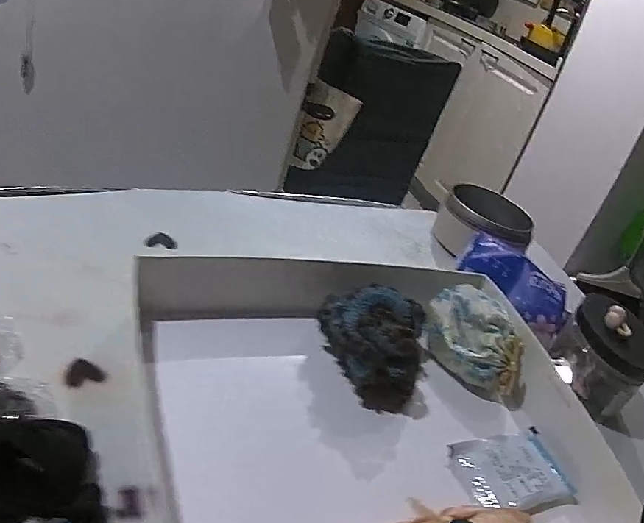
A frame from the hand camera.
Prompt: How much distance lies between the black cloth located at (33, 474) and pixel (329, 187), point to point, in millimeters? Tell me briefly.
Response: 1254 mm or so.

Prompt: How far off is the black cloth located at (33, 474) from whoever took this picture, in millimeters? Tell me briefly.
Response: Around 235 mm.

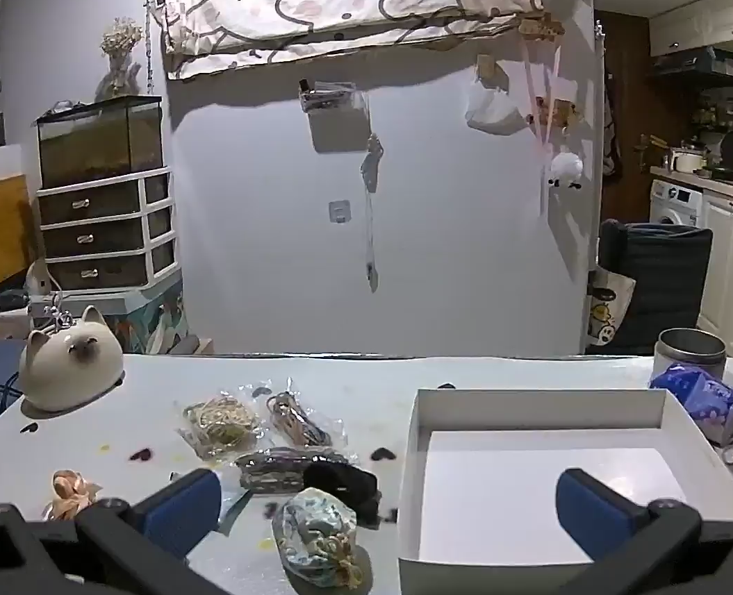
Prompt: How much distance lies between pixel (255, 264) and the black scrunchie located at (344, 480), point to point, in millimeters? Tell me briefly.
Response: 1040 mm or so.

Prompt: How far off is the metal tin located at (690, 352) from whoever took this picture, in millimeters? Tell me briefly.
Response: Around 618 mm.

